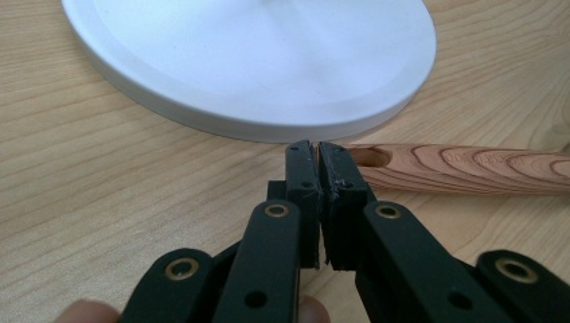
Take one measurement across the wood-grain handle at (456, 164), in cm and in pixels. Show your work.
True size ≈ 2.0 cm
Endpoints: (456, 193), (457, 147)
Size in the image = √((457 − 456)² + (193 − 147)²) = 46 px
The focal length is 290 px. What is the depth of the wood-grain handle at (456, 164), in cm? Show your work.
Distance = focal length × true size / size in the image = 290 × 2.0 / 46 = 12.6 cm
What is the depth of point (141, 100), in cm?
11.9
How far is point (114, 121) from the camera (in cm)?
11.7
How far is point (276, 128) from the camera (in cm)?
11.8
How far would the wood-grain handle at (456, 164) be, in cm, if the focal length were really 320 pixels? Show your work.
Distance = focal length × true size / size in the image = 320 × 2.0 / 46 = 13.9 cm
